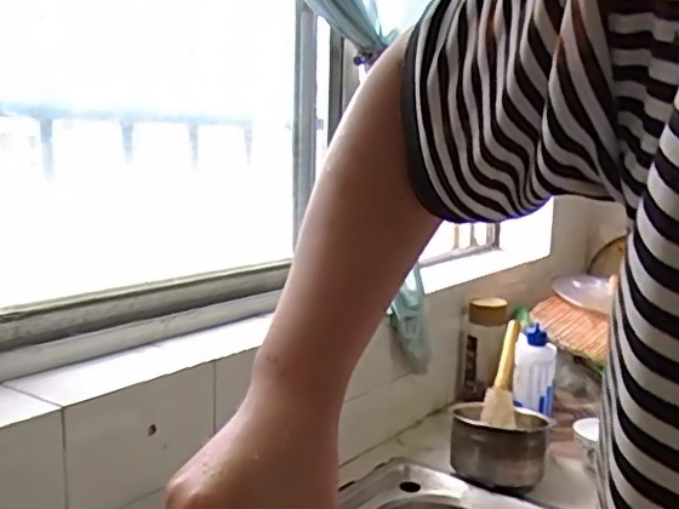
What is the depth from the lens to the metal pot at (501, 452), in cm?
104.8
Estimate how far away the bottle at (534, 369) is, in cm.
111.8
